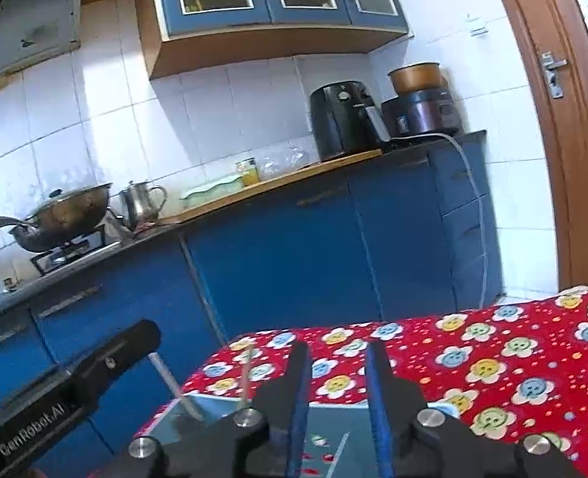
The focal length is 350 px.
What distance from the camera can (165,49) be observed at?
94.4 centimetres

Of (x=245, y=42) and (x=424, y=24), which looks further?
(x=424, y=24)

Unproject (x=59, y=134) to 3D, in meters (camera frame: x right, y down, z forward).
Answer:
(-0.829, -0.374, 0.996)

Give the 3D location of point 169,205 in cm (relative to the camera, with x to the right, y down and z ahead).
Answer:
(-44.8, -12.3, 120.4)

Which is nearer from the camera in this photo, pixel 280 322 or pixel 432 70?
pixel 280 322

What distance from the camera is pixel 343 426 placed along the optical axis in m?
0.18

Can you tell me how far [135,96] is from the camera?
3.691ft

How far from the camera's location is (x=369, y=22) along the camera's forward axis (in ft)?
4.10

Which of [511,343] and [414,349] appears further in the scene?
[414,349]

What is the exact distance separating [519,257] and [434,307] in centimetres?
54.5

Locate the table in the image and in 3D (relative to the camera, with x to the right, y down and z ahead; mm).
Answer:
[564,380], at (242, 127, 231)

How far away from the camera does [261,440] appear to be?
0.07 m

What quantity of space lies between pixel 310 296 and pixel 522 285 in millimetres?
1097

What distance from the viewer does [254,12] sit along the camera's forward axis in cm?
100.2

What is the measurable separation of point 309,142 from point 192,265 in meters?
0.91

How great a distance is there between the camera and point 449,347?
0.35 m

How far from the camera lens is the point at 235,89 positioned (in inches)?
51.77

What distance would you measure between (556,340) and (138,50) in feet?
4.80
